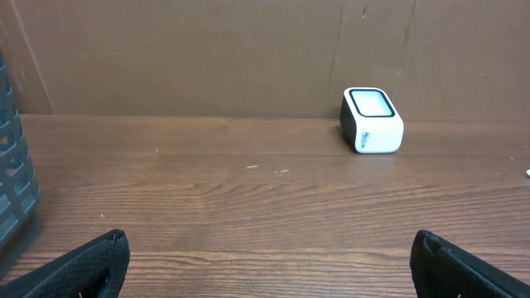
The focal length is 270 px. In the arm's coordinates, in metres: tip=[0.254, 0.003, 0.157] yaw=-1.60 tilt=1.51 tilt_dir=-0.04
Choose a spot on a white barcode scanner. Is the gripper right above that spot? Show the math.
White barcode scanner: pixel (370, 119)
Spot straight below the gripper: below the picture
Gap right in the picture ≈ 0.192 m
Gap up in the picture ≈ 0.378 m
Picture right, in the arm's axes = (cos(yaw), sin(yaw)) = (cos(-1.60), sin(-1.60)) = (-0.029, -1.000)
Picture up, in the arm's axes = (-sin(yaw), cos(yaw)) = (1.000, -0.029)
Move = gap right × picture right + gap up × picture up = 0.192 × (-0.029, -1.000) + 0.378 × (1.000, -0.029) = (0.372, -0.203) m
New position = tip + move = (0.254, 0.003) + (0.372, -0.203) = (0.626, -0.200) m
Length of the move = √(0.372² + (-0.203)²) = 0.424 m
Lined up (within 0.02 m)? 0.424 ≥ 0.02, so no
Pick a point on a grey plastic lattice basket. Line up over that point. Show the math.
Grey plastic lattice basket: pixel (19, 186)
Spot straight below the gripper: below the picture
Gap right in the picture ≈ -0.242 m
Gap up in the picture ≈ 0.148 m
Picture right, in the arm's axes = (cos(yaw), sin(yaw)) = (cos(-1.60), sin(-1.60)) = (-0.029, -1.000)
Picture up, in the arm's axes = (-sin(yaw), cos(yaw)) = (1.000, -0.029)
Move = gap right × picture right + gap up × picture up = -0.242 × (-0.029, -1.000) + 0.148 × (1.000, -0.029) = (0.155, 0.238) m
New position = tip + move = (0.254, 0.003) + (0.155, 0.238) = (0.409, 0.241) m
Length of the move = √(0.155² + 0.238²) = 0.284 m
Lined up already (within 0.02 m)? 0.284 ≥ 0.02, so no
